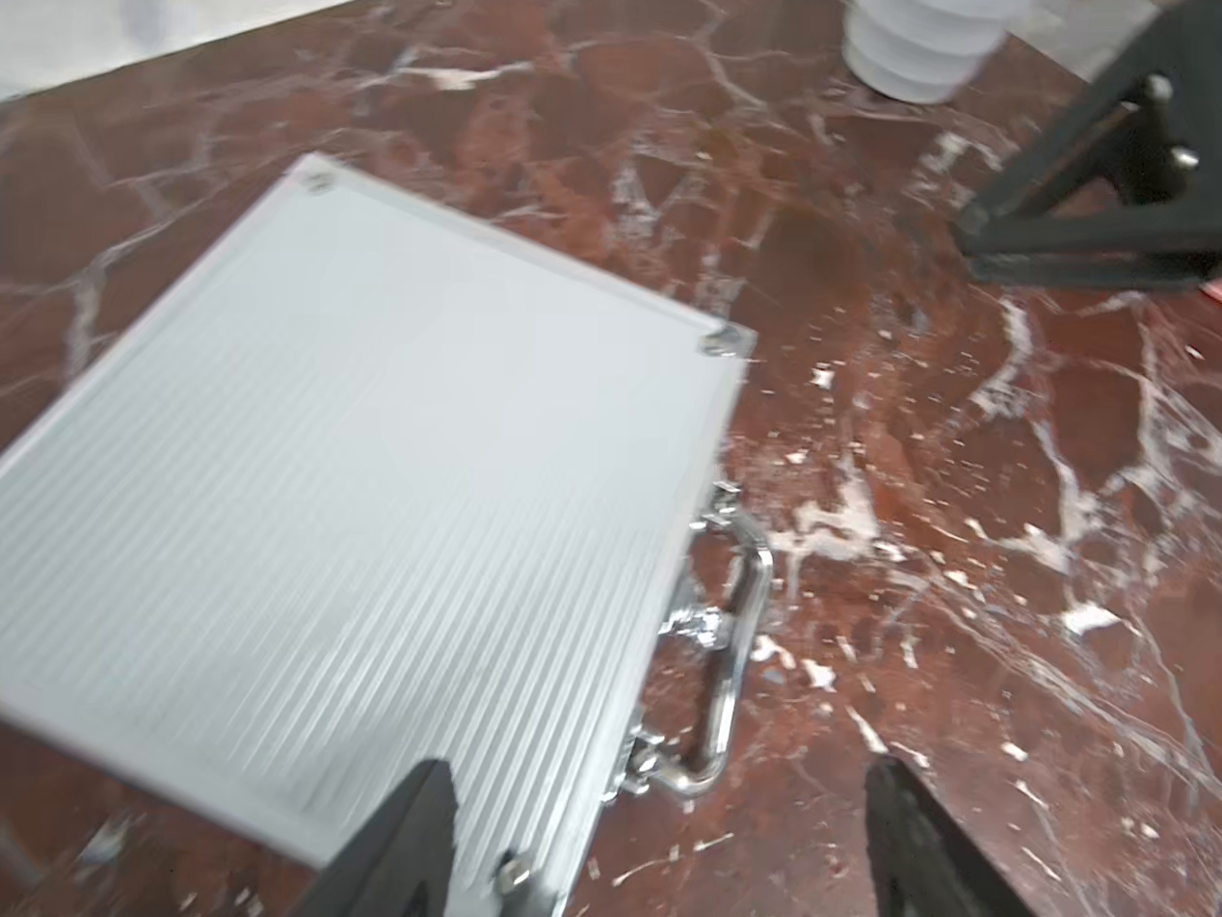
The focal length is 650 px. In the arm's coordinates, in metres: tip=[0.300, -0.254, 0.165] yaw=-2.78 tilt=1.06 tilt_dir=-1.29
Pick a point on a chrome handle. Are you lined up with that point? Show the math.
Chrome handle: pixel (655, 764)
Going straight down, the gripper lands at: (591, 843)
Offset right in the picture ≈ 0.023 m
Offset up in the picture ≈ 0.023 m
Picture right, in the arm's axes = (cos(yaw), sin(yaw)) = (cos(-2.78), sin(-2.78)) = (-0.935, -0.354)
Picture up, in the arm's axes = (-sin(yaw), cos(yaw)) = (0.354, -0.935)
Move = offset right · picture right + offset up · picture up = 0.023 · (-0.935, -0.354) + 0.023 · (0.354, -0.935) = (-0.013, -0.030) m
Goal = tip + move = (0.300, -0.254) + (-0.013, -0.030) = (0.287, -0.284) m
Distance to move = √((-0.013)² + (-0.030)²) = 0.033 m
Lined up (within 0.02 m)? 0.033 ≥ 0.02, so no
